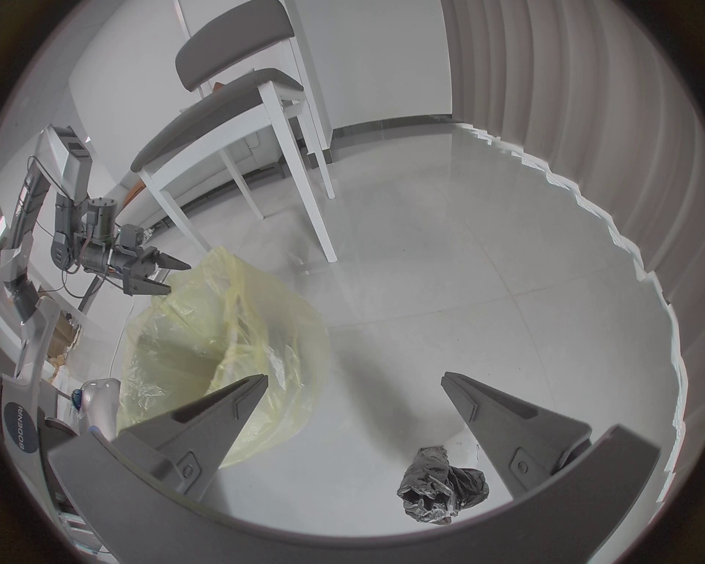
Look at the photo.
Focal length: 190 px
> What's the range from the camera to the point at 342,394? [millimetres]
313mm
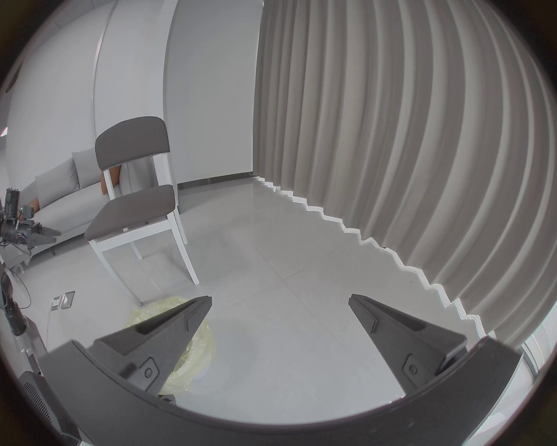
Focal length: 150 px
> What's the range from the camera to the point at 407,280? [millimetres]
735mm
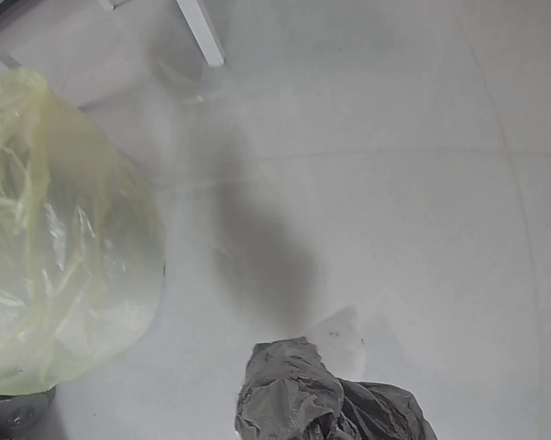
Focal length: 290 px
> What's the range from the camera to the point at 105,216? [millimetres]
206mm
